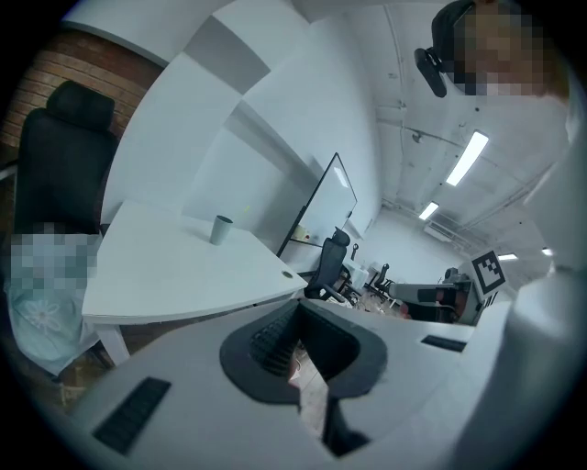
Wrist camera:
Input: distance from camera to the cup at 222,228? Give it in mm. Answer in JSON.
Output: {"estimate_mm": 543}
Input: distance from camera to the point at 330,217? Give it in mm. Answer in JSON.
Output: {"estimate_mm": 1583}
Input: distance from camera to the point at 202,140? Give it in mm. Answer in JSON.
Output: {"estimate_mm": 527}
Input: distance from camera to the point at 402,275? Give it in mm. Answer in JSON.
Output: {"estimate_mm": 3814}
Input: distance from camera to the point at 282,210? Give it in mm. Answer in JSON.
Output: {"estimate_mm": 1423}
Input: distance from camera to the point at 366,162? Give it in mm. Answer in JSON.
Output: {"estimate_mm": 2004}
